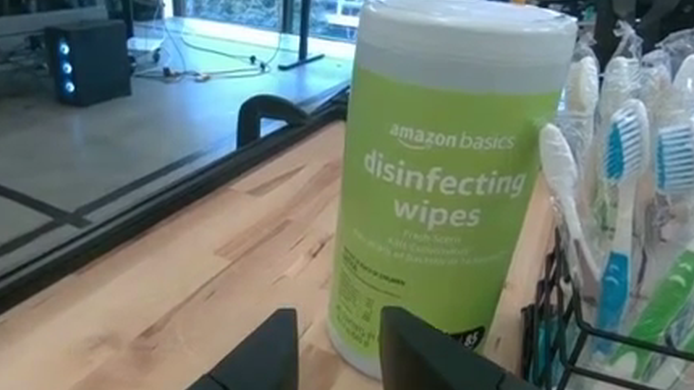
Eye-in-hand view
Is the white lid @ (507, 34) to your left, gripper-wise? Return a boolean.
False
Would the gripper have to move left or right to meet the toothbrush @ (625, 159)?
Right.
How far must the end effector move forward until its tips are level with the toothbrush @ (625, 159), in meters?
About 0.110 m.
